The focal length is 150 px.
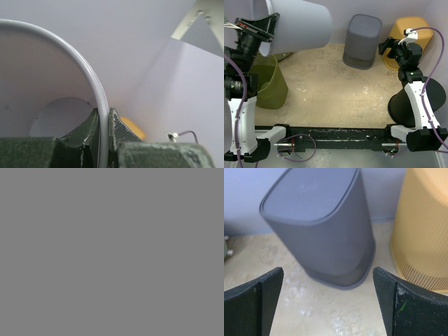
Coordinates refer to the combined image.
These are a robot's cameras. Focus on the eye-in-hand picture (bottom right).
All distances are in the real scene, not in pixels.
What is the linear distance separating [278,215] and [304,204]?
0.178ft

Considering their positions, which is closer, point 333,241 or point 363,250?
point 333,241

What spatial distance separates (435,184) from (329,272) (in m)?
0.288

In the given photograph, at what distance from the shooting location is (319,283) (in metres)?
0.524

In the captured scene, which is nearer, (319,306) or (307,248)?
(307,248)

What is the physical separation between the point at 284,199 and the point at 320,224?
4.53 inches

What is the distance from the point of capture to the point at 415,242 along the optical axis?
31.8 cm

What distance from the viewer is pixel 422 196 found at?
254mm

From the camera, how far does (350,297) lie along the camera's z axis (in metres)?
0.476

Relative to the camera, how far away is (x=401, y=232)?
377 millimetres

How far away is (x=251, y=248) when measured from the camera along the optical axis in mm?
700

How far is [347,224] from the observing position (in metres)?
0.295

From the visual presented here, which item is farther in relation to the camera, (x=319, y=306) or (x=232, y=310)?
(x=319, y=306)

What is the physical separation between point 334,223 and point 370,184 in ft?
0.965

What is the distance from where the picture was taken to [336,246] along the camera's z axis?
31.9 centimetres

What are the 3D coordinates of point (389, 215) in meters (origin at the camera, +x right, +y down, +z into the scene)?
(0.205, -0.139, 0.588)

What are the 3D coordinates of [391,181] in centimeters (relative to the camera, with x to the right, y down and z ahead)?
(17.2, -21.9, 47.4)

